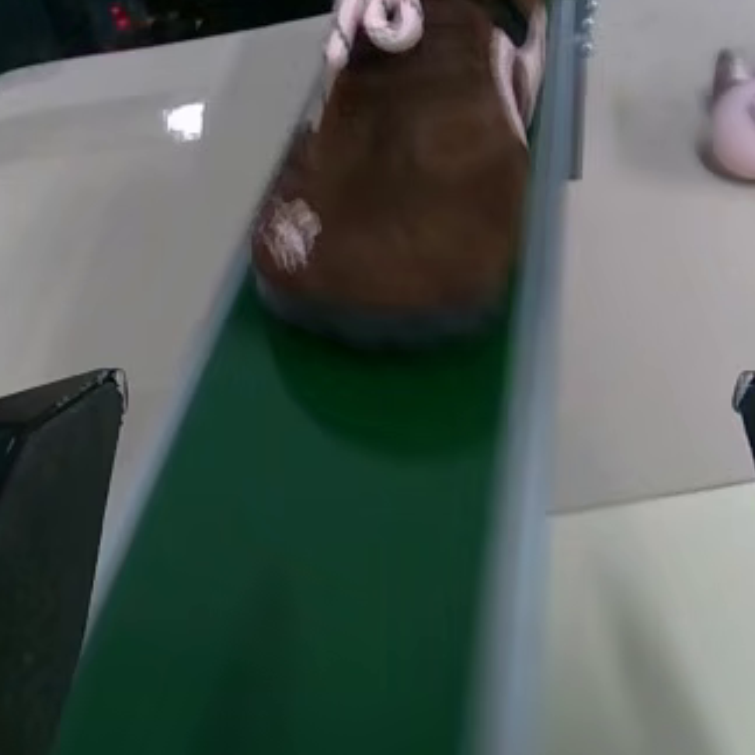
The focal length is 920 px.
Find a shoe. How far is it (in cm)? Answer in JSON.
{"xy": [392, 210], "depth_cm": 20.9}
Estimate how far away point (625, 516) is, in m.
0.261
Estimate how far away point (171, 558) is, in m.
0.176
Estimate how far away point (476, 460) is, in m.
0.189
